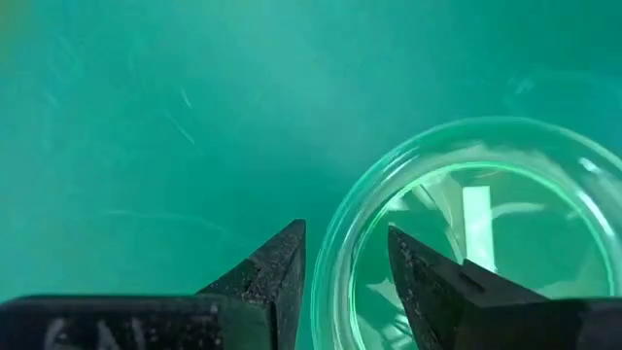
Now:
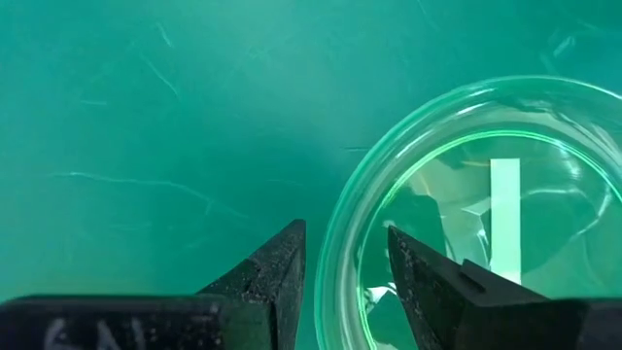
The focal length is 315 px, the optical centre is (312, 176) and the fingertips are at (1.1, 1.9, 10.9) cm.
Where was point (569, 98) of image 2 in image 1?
[530, 135]
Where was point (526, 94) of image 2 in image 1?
[492, 133]
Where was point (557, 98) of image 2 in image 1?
[519, 136]
